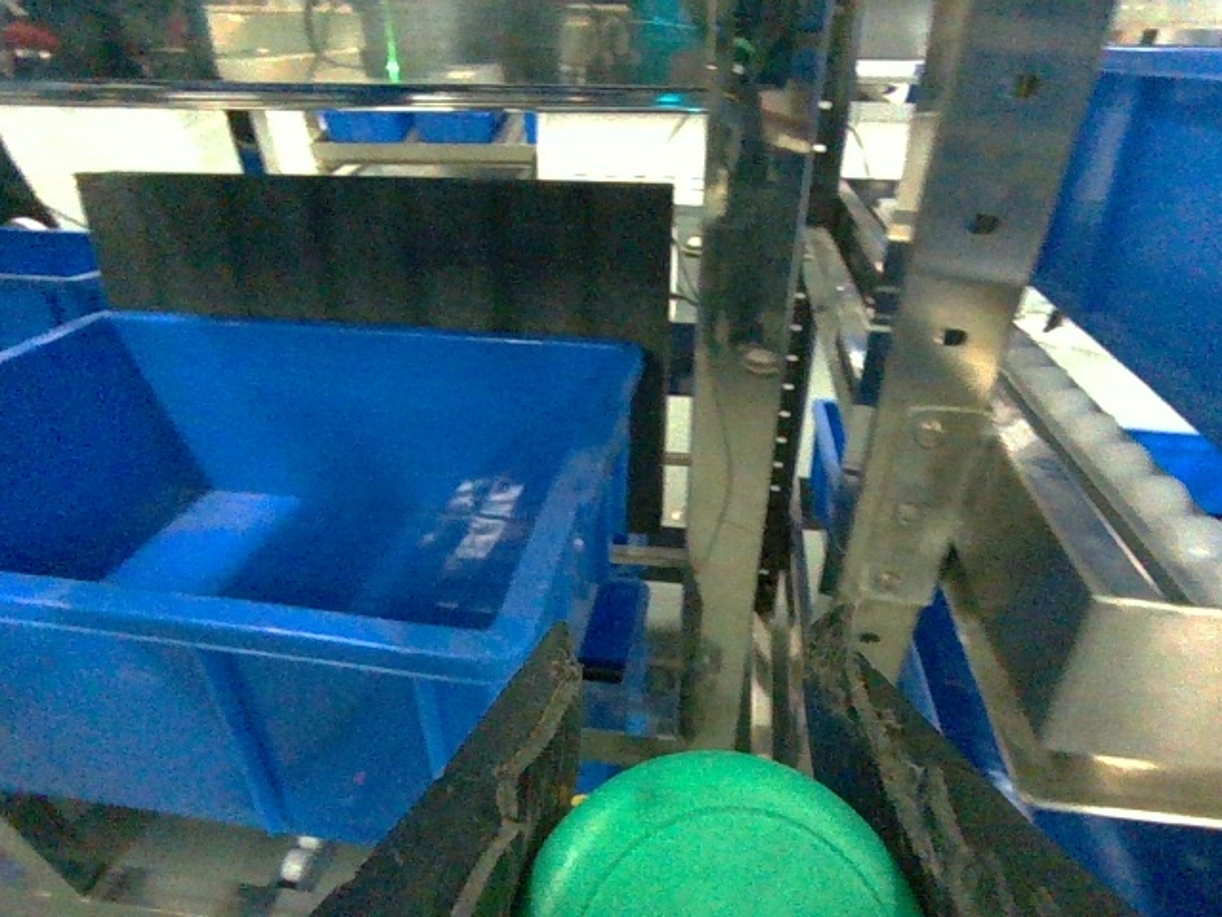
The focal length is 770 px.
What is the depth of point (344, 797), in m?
0.373
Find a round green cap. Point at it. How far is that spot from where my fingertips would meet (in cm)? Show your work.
Where the fingertips would meet: pixel (692, 640), depth: about 10.1 cm
Round green cap: pixel (697, 831), depth: about 7.2 cm
Ahead = object depth - fingertip depth = 7.2 - 10.1 = -2.9 cm
Right of the fingertips: about -0.2 cm
Down from the fingertips: about 1.2 cm
Straight-line distance = sqrt(ahead^2 + right^2 + down^2) = sqrt((-2.9)^2 + (-0.2)^2 + 1.2^2) = 3.1 cm
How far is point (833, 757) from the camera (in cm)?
8.3
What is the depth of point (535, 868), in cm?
7.3
